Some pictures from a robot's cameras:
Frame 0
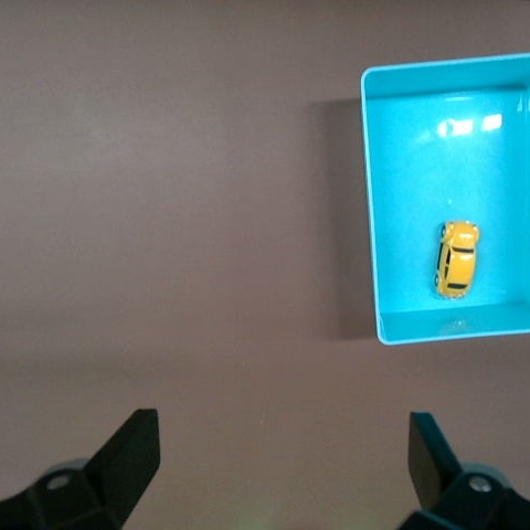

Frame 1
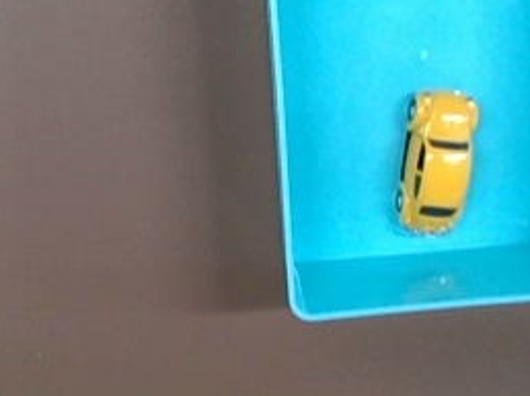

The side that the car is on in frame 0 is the right.
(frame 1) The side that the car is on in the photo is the right.
